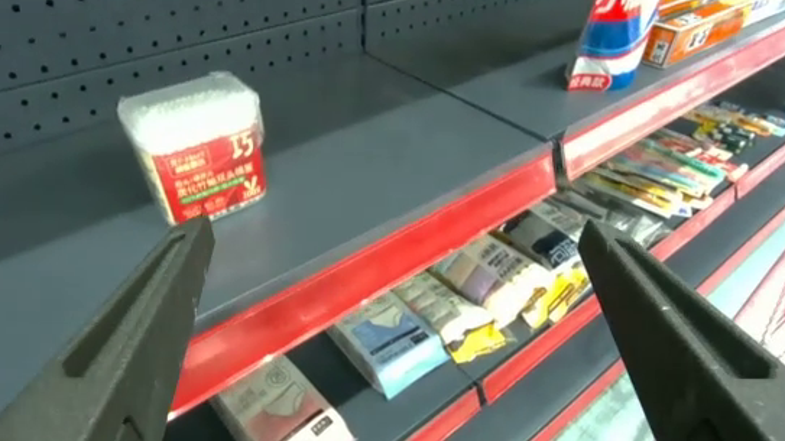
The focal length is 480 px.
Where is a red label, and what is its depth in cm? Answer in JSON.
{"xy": [211, 174], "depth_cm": 35.2}
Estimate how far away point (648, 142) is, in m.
1.189
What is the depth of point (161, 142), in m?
0.324
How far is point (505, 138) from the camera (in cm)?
45.8
